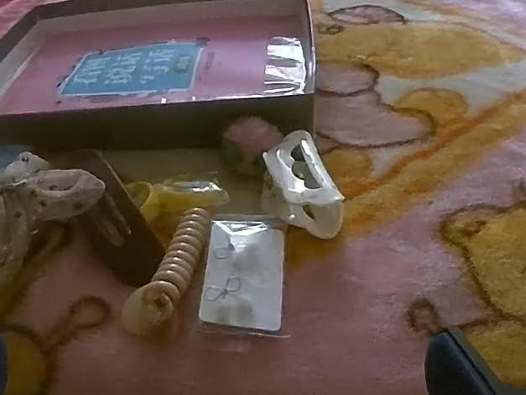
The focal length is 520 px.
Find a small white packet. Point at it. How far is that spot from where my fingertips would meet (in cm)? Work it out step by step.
Where the fingertips would meet: at (220, 331), depth ≈ 12.9 cm
Small white packet: at (247, 249), depth ≈ 27.2 cm
Ahead = object depth − fingertip depth = 27.2 − 12.9 = 14.3 cm
Right of the fingertips ≈ 1.5 cm
Down from the fingertips ≈ -0.5 cm
Distance = √(ahead² + right² + down²) = √(14.3² + 1.5² + (-0.5)²) = 14.4 cm
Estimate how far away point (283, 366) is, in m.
0.233
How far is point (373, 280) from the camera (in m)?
0.260
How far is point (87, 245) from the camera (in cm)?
29.8
